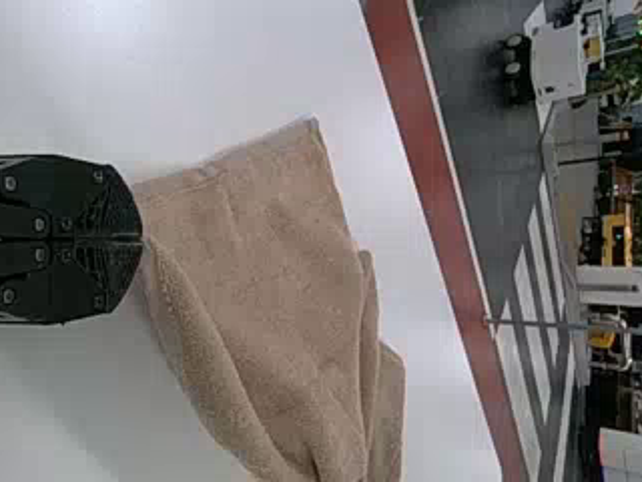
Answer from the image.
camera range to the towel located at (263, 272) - 34 cm
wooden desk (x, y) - Not found
